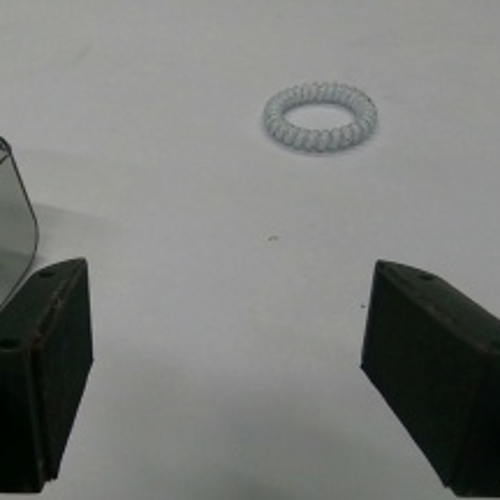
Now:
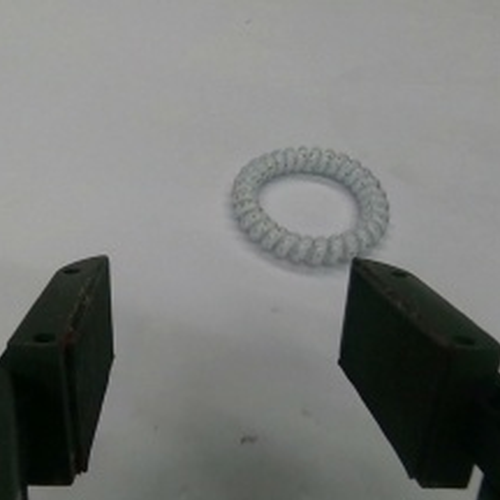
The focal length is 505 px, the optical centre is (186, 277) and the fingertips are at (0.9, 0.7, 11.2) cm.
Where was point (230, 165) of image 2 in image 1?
[262, 100]
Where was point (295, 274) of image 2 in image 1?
[310, 157]
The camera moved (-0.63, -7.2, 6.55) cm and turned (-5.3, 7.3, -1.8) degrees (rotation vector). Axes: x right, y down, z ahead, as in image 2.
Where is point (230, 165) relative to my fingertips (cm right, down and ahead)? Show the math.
Match in image 1: (262, 100)
Lens distortion: small
With the camera's turn undone = (262, 100) rotated by (5.3, -7.3, 1.8) degrees = (205, 50)
Shift in y = 50 - 165 = -115 px
Pixels from centre = 50 - 277 = -227 px
Depth = (focal length * move down - pixels from centre * move ahead) / shift = (505 * (-7.2) - (-227) * 6.55) / (-115) = (-3636 - (-1486.85)) / (-115) = -2149.15 / (-115) = 18.7 cm
Right of the camera = (x - centre x) * depth / focal length = (230 - 186) * 18.7 / 505 = 1.6 cm
Down from the camera = (y - centre y) * depth / focal length = (165 - 277) * 18.7 / 505 = -4.1 cm
Offset = (right, down, depth) - fingertips = (1.6, -4.1, 18.7) - (0.9, 0.7, 11.2) = (0.7, -4.8, 7.5) cm
Is that point where the fingertips would close? no
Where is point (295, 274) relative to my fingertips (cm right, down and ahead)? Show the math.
Match in image 1: (310, 157)
Lens distortion: small
With the camera's turn undone = (310, 157) rotated by (5.3, -7.3, 1.8) degrees = (250, 113)
Shift in y = 113 - 274 = -161 px
Pixels from centre = 113 - 277 = -164 px
Depth = (focal length * move down - pixels from centre * move ahead) / shift = (505 * (-7.2) - (-164) * 6.55) / (-161) = (-3636 - (-1074.2)) / (-161) = -2561.8 / (-161) = 15.9 cm
Right of the camera = (x - centre x) * depth / focal length = (295 - 186) * 15.9 / 505 = 3.4 cm
Down from the camera = (y - centre y) * depth / focal length = (274 - 277) * 15.9 / 505 = -0.1 cm
Offset = (right, down, depth) - fingertips = (3.4, -0.1, 15.9) - (0.9, 0.7, 11.2) = (2.5, -0.8, 4.7) cm
Is that point where the fingertips would close? no
